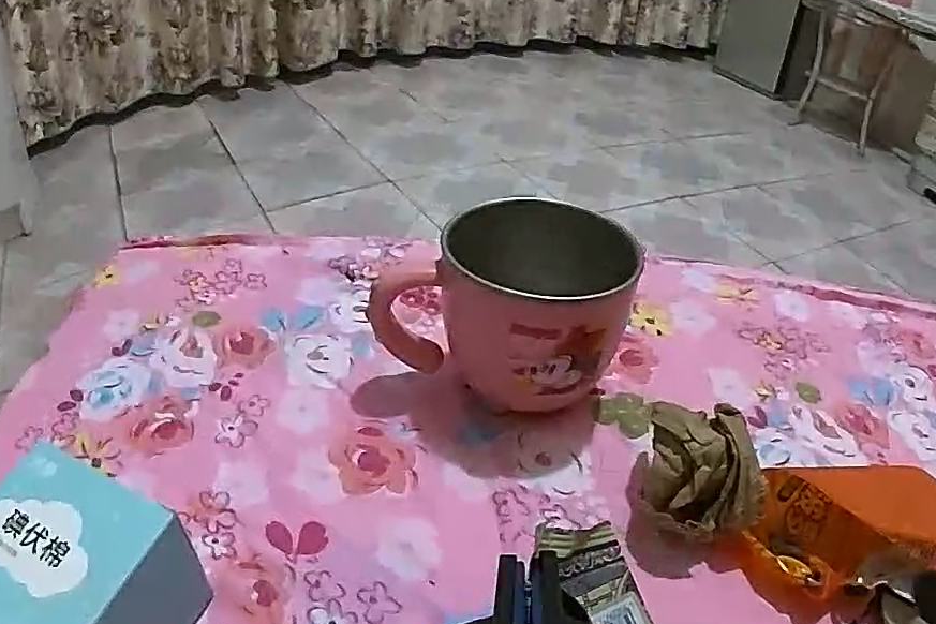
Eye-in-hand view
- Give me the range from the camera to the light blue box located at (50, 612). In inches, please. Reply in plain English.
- The range from the camera to the light blue box located at (50, 612) is 5.6in.
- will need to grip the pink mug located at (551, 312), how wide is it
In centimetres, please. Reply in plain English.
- The pink mug located at (551, 312) is approximately 7.4cm in width.
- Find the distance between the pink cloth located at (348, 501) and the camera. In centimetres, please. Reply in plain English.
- Looking through the camera, the pink cloth located at (348, 501) is about 24.0cm away.
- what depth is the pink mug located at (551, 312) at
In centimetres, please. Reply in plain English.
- From where the picture was taken, the pink mug located at (551, 312) is about 22.8cm away.
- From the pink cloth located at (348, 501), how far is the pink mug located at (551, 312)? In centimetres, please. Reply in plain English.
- Taking depth into account, the pink cloth located at (348, 501) and the pink mug located at (551, 312) are 10.1cm apart.
